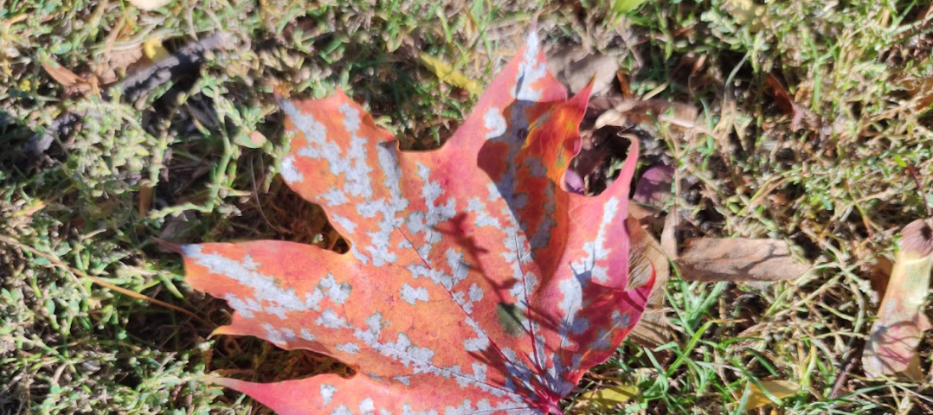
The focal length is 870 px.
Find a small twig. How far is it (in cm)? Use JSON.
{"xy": [168, 67], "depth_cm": 28.6}
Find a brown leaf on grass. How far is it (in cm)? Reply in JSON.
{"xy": [738, 260], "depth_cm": 27.2}
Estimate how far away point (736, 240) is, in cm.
27.4
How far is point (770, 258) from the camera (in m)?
0.27
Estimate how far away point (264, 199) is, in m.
0.28
